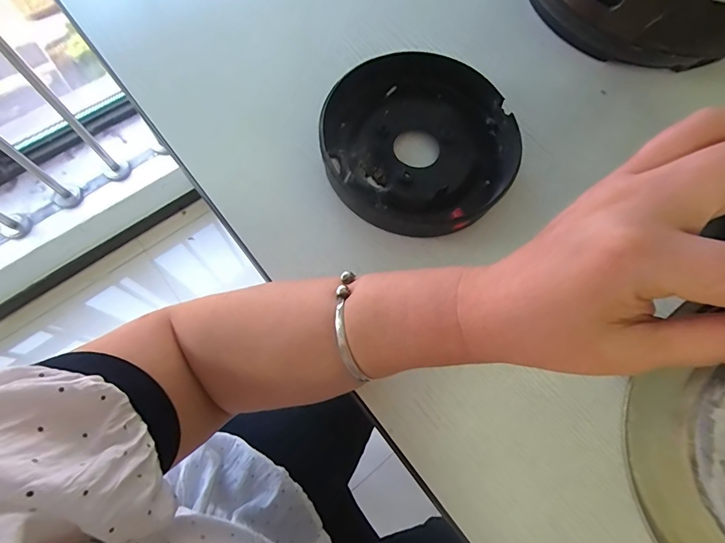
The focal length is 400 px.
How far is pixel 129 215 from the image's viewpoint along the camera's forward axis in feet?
3.409

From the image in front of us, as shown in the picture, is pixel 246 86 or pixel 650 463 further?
pixel 246 86

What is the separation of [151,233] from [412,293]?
1.099 meters

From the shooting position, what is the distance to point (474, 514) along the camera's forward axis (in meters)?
0.261

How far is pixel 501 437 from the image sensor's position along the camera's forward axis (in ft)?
0.903

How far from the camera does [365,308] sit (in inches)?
8.19

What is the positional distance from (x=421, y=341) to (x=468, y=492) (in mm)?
142

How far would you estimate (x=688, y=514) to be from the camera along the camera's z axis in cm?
15.8

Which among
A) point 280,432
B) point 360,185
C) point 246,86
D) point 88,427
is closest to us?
point 88,427

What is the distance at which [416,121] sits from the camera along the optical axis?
33.7 cm

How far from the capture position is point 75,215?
0.995 metres

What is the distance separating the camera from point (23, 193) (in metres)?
0.967

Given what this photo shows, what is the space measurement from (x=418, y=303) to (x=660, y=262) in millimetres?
96

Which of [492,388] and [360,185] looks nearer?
[492,388]

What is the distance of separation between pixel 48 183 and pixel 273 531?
97.3 centimetres

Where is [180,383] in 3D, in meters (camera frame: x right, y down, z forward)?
(-0.112, 0.069, 0.247)

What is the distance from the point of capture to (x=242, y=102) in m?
1.057

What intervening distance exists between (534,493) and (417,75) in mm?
332

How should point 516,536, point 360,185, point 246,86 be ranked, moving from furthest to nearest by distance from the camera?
point 246,86 → point 360,185 → point 516,536

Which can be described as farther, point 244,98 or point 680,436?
point 244,98

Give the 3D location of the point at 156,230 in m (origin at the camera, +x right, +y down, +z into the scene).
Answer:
(-0.570, -0.112, 1.111)

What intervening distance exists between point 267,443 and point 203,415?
9.27 inches

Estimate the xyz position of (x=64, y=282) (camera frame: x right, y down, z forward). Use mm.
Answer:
(-770, 29, 1041)
